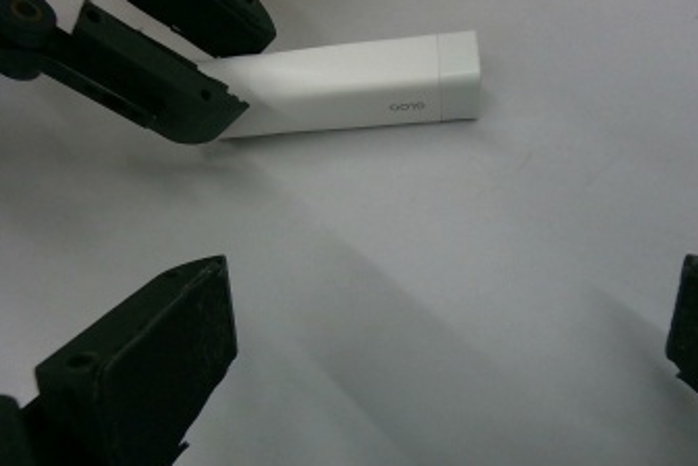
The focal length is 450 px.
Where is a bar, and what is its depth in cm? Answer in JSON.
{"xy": [354, 86], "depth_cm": 12.9}
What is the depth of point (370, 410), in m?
0.11
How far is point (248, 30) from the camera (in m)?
0.13
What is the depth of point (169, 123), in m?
0.12
